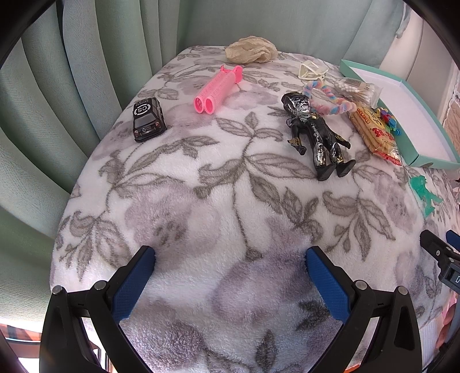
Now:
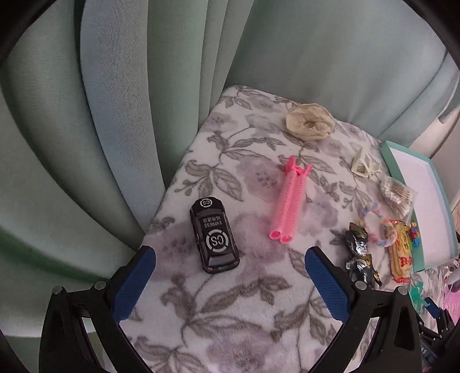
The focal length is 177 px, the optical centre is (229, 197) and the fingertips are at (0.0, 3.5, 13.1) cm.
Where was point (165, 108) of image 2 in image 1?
[119, 59]
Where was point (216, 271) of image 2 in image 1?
[143, 137]
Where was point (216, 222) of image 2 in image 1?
[144, 101]
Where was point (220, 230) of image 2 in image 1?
[146, 104]
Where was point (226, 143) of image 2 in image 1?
[172, 76]
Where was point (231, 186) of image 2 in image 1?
[170, 94]
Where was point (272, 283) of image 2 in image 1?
[196, 140]
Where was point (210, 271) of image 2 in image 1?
[138, 138]
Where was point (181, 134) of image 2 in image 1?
[135, 77]
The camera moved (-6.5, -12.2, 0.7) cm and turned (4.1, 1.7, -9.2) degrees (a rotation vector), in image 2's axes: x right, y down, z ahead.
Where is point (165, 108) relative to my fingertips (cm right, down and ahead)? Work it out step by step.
In image 1: (119, 59)
Lens distortion: too large to triangulate
Depth ≈ 17.0 cm
Right of the camera ≈ -7.1 cm
Down from the camera ≈ -9.9 cm
From the fingertips = (right, down, depth) - fingertips = (-7.1, -9.9, 17.0) - (0.0, 3.5, 13.1) = (-7.1, -13.4, 3.9) cm
Between the fingers? no
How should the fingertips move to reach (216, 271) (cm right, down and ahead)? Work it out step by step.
In image 1: (143, 137)
Lens distortion: too large to triangulate
Depth ≈ 14.0 cm
Right of the camera ≈ -1.1 cm
Down from the camera ≈ 6.3 cm
From the fingertips = (right, down, depth) - fingertips = (-1.1, 6.3, 14.0) - (0.0, 3.5, 13.1) = (-1.1, 2.8, 0.9) cm
Between the fingers? no
